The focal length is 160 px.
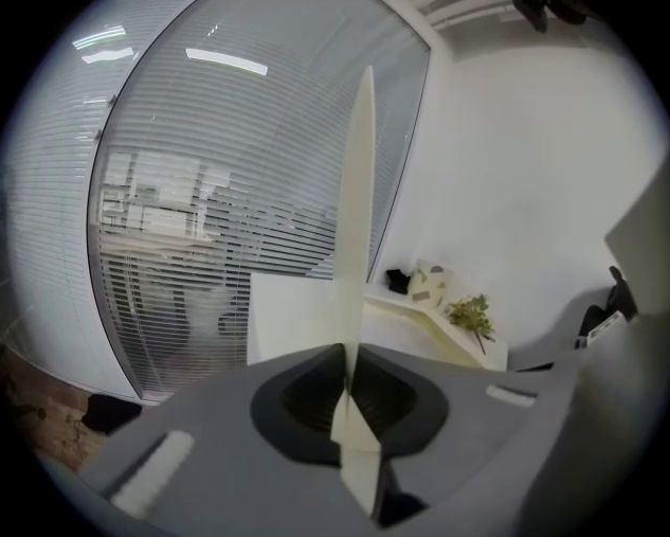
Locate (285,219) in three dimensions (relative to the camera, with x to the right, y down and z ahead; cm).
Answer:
(-16.0, -15.7, 48.8)

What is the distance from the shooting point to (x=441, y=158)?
2.250ft

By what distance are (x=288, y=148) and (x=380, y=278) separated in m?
0.642

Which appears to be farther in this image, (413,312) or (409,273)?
(409,273)

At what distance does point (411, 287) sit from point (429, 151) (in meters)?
0.699

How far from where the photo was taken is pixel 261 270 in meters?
0.501

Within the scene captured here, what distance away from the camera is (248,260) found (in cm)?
47.0

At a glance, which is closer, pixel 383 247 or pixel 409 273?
pixel 383 247

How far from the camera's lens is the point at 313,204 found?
51.6cm

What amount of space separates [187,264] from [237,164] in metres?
0.325

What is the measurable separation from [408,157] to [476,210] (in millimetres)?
400

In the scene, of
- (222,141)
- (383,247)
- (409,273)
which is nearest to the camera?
(222,141)

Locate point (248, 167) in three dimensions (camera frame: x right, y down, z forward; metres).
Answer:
(-0.249, -0.288, 0.379)

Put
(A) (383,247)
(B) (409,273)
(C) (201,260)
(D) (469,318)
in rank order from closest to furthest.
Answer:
(C) (201,260) → (D) (469,318) → (A) (383,247) → (B) (409,273)

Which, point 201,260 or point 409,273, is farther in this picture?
point 409,273

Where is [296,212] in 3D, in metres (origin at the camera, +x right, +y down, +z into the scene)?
(-0.125, -0.184, 0.497)

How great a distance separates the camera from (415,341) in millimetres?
312

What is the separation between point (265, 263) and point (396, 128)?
0.788 m

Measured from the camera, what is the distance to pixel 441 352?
27.7cm

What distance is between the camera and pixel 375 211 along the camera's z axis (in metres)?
0.647

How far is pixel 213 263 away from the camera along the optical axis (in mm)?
417

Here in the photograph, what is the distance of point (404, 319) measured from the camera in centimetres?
39.0

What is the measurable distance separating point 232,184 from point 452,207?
92.2 cm
